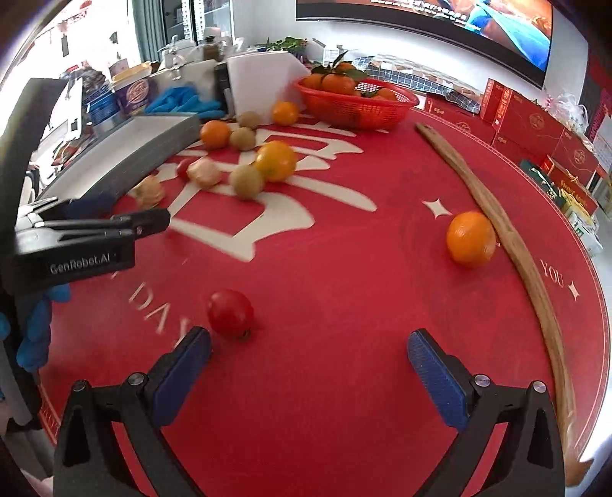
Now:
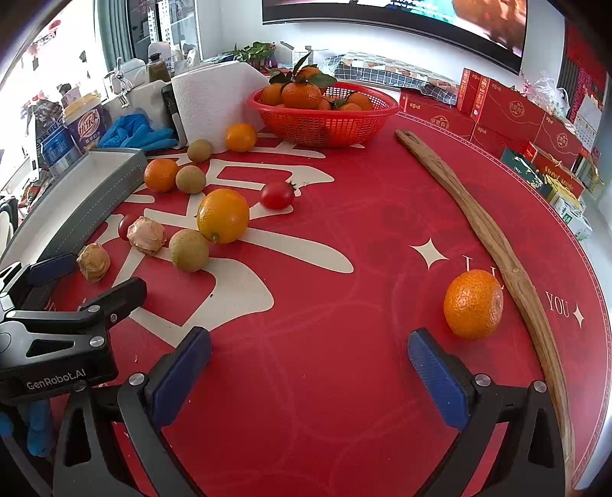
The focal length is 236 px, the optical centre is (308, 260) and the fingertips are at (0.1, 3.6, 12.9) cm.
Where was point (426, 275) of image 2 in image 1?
[433, 222]
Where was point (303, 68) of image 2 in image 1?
[341, 63]
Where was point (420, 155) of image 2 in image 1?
[434, 141]
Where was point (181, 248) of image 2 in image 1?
[241, 177]
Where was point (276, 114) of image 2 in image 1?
[317, 96]
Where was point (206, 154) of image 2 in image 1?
[254, 124]
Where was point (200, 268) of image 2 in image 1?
[252, 197]
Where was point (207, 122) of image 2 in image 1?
[257, 98]
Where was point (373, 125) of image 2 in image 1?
[396, 114]
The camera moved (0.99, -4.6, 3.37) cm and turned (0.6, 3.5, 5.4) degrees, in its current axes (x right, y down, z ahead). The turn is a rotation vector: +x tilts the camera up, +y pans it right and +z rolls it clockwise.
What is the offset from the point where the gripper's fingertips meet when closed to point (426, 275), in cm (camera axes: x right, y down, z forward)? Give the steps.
In image 1: (433, 222)
Lens distortion: too large to triangulate
Depth by eye ≈ 13.3 cm
Right of the camera ≈ 7.3 cm
Down from the camera ≈ 0.9 cm
Offset = (right, down, depth) − fingertips = (7.3, 0.9, 13.3) − (0.1, 3.6, 12.9) = (7.2, -2.7, 0.4) cm
Between the fingers? no
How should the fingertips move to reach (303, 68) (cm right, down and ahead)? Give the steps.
In image 1: (341, 63)
Lens distortion: too large to triangulate
Depth by eye ≈ 20.0 cm
Right of the camera ≈ -0.5 cm
Down from the camera ≈ -21.7 cm
Offset = (right, down, depth) − fingertips = (-0.5, -21.7, 20.0) − (0.1, 3.6, 12.9) = (-0.6, -25.3, 7.1) cm
Between the fingers? no
